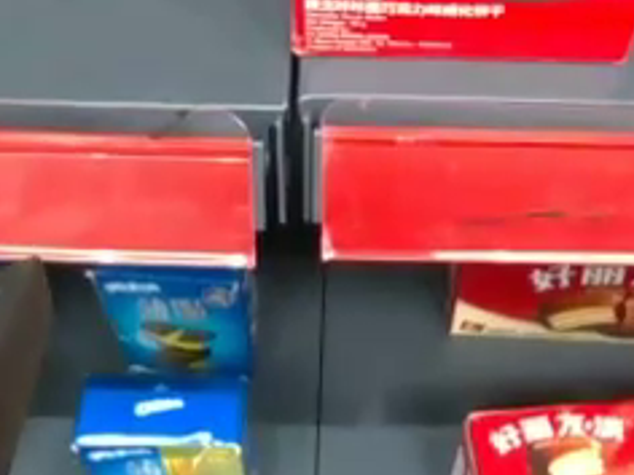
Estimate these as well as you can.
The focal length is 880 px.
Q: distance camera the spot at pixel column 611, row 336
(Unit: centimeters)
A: 67.0 centimeters
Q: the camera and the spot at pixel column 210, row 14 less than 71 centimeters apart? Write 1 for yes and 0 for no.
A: 1
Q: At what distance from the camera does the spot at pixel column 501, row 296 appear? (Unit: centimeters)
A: 63.8 centimeters
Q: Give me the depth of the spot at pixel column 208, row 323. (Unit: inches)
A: 22.8 inches
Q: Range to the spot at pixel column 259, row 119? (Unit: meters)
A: 0.263 meters
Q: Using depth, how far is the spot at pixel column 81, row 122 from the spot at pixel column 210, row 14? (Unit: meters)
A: 0.055 meters
